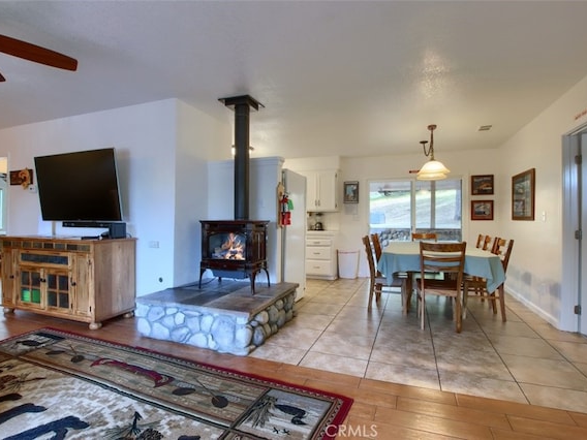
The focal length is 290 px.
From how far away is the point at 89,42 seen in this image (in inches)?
94.8

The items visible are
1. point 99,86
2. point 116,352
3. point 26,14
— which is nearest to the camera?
point 26,14

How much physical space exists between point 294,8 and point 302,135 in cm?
288

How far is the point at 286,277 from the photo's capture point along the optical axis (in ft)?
12.9

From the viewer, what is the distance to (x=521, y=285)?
4224mm

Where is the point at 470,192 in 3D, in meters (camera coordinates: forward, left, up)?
(5.63, -3.45, 0.53)

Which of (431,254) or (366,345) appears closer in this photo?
(366,345)

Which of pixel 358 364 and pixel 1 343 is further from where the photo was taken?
pixel 1 343

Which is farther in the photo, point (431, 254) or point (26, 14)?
point (431, 254)

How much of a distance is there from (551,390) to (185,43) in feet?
12.3

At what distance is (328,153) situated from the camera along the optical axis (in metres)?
5.97

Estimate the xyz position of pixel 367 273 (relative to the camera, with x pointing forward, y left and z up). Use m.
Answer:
(6.22, -1.58, -1.13)

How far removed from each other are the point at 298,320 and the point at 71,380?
2.09 metres

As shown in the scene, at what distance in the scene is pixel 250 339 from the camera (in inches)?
105

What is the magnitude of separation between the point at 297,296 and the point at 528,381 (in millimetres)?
2686

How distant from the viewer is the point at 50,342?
9.41 feet

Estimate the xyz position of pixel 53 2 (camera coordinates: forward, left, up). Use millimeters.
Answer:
(1970, 1567, 1422)

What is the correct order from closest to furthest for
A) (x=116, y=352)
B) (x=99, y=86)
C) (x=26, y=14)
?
(x=26, y=14)
(x=116, y=352)
(x=99, y=86)

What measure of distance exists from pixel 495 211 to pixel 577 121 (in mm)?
2882

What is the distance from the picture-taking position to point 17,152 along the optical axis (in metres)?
4.75

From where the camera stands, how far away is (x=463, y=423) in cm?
167

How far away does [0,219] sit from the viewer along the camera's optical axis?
8083 millimetres

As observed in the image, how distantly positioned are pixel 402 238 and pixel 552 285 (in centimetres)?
296
